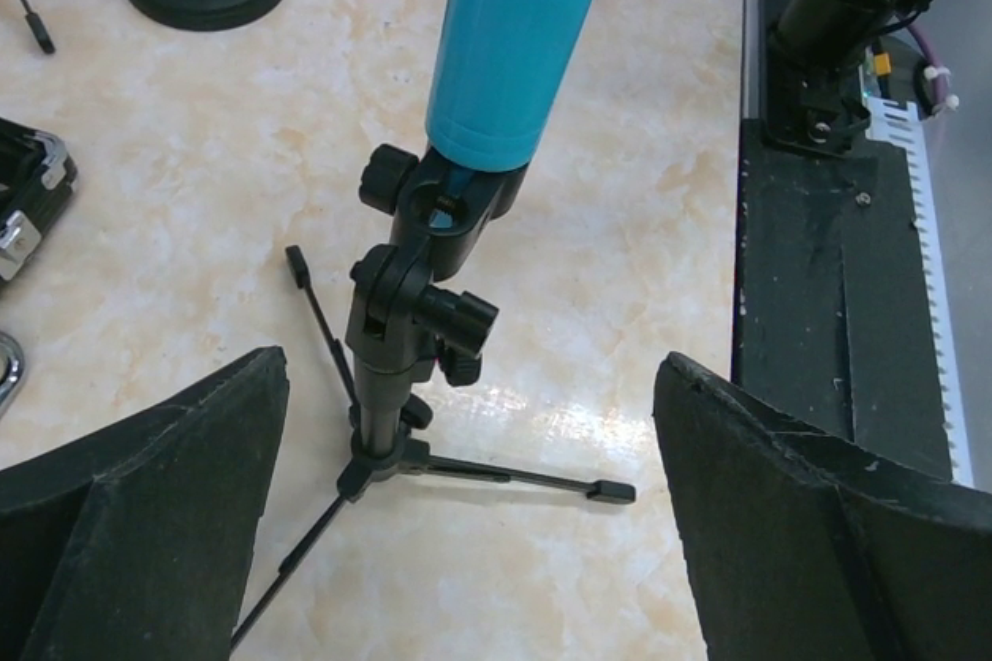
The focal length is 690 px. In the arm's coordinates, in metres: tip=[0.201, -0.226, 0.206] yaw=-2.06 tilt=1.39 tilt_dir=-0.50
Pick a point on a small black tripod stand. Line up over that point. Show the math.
Small black tripod stand: at (416, 328)
Where the gripper would land: (432, 529)
Error right in the picture ≈ -0.010 m
Error up in the picture ≈ 0.017 m
Picture right, in the arm's axes = (cos(yaw), sin(yaw)) = (cos(-2.06), sin(-2.06)) = (-0.470, -0.883)
Picture up, in the arm's axes = (-sin(yaw), cos(yaw)) = (0.883, -0.470)
Move = error right × picture right + error up × picture up = -0.010 × (-0.470, -0.883) + 0.017 × (0.883, -0.470) = (0.020, 0.001) m
Goal = tip + move = (0.201, -0.226) + (0.020, 0.001) = (0.221, -0.225) m
Length of the move = √(0.020² + 0.001²) = 0.02002 m
Lined up to begin with (within 0.02 m)? 0.02002 ≥ 0.02, so no
